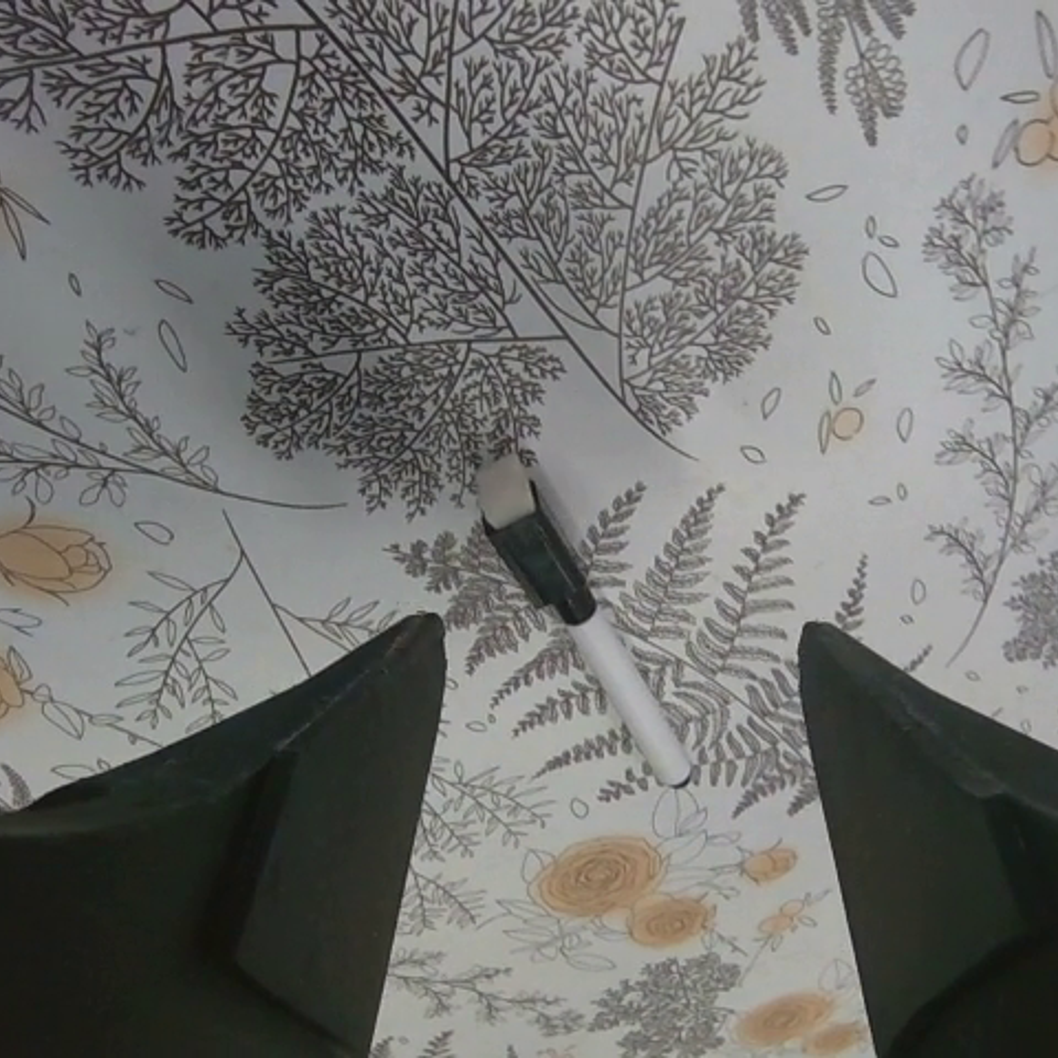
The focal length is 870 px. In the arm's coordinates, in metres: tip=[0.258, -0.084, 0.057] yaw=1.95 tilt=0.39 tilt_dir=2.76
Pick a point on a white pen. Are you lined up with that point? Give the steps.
White pen: pixel (523, 534)
Spot straight below the gripper: (571, 527)
Error right in the image ≈ -0.011 m
Error up in the image ≈ 0.005 m
Image right, in the arm's axes = (cos(yaw), sin(yaw)) = (cos(1.95), sin(1.95)) = (-0.370, 0.929)
Image up, in the arm's axes = (-sin(yaw), cos(yaw)) = (-0.929, -0.370)
Move = error right × image right + error up × image up = -0.011 × (-0.370, 0.929) + 0.005 × (-0.929, -0.370) = (-0.001, -0.012) m
New position = tip + move = (0.258, -0.084) + (-0.001, -0.012) = (0.257, -0.096) m
Length of the move = √((-0.001)² + (-0.012)²) = 0.012 m
Lined up (within 0.02 m)? 0.012 < 0.02, so yes
